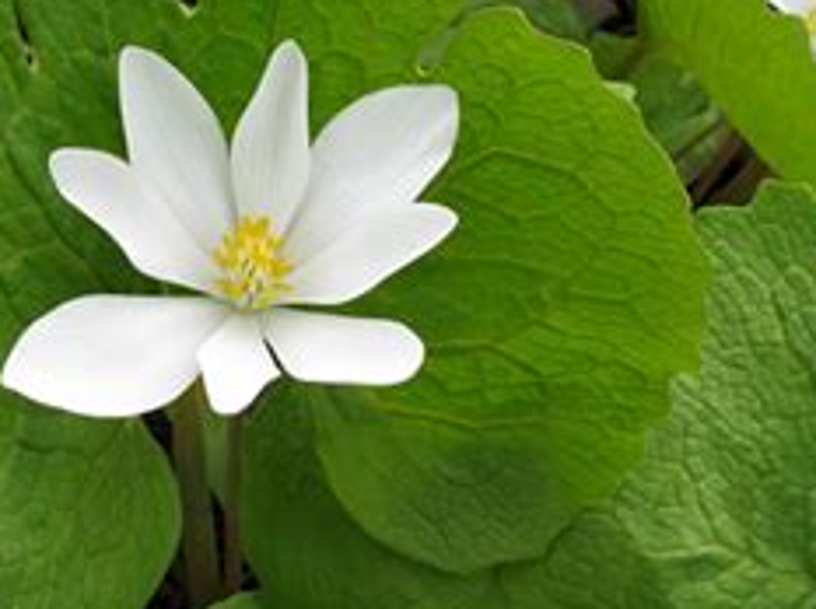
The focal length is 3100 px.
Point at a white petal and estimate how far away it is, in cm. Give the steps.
Pixel: (113, 355)
Edge pixels: (1, 376), (229, 313)
Size in the image = sqrt((229 - 1)^2 + (376 - 313)^2) = 237 px
True size ≈ 2.1 cm
Depth = focal length * true size / size in the image = 3100 * 2.1 / 237 = 27.5 cm
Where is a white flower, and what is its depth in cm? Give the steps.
Pixel: (243, 243)
Edge pixels: (5, 383), (453, 117)
Size in the image = sqrt((453 - 5)^2 + (383 - 117)^2) = 521 px
True size ≈ 4.7 cm
Depth = focal length * true size / size in the image = 3100 * 4.7 / 521 = 28.0 cm
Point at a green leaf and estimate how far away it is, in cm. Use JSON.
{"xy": [12, 103], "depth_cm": 29.2}
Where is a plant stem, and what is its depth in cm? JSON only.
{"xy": [194, 498], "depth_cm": 32.2}
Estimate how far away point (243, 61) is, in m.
0.298
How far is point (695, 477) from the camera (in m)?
0.304
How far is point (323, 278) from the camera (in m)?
0.280
